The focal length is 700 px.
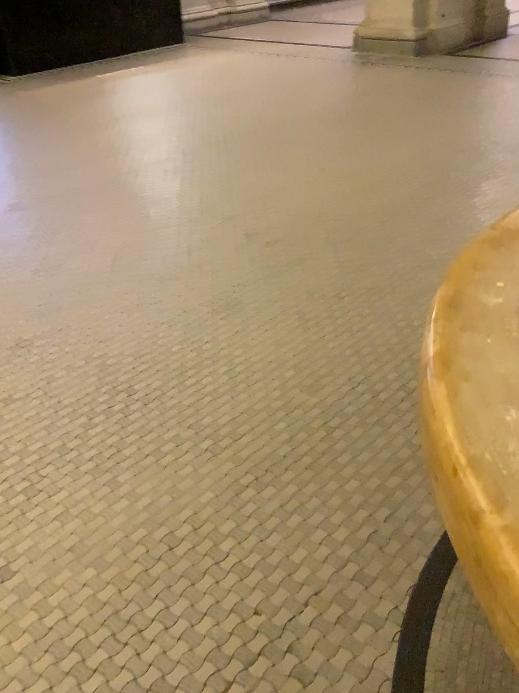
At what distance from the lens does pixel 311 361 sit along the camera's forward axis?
7.87 feet

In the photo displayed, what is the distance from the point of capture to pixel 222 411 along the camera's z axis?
2.17 metres

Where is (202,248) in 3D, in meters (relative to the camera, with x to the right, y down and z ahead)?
(-0.27, -0.46, 3.28)

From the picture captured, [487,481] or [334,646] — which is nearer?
[487,481]

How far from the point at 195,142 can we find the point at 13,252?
1.89 meters

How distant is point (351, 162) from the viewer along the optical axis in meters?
4.31

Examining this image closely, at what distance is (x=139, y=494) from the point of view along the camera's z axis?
188cm

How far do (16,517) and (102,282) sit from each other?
4.57ft

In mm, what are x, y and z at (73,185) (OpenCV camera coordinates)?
(-1099, -947, 4153)

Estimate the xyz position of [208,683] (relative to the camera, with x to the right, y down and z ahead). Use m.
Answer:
(-0.10, 0.67, 1.39)

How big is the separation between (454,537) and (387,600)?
0.92m

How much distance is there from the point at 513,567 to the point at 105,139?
16.0ft

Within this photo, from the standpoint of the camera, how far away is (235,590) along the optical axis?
1590 mm

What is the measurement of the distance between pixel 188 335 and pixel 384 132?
291 centimetres

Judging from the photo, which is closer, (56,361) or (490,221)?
(56,361)

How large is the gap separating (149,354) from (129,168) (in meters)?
2.25

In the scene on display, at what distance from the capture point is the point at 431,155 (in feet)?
14.3

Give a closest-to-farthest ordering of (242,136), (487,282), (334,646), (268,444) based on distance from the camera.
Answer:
(487,282) < (334,646) < (268,444) < (242,136)

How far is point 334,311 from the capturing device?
8.87 ft

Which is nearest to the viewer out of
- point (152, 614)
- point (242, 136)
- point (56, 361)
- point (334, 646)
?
point (334, 646)

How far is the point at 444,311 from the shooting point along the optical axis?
3.33 feet

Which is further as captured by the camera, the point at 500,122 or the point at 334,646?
the point at 500,122

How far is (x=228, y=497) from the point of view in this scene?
1.85m
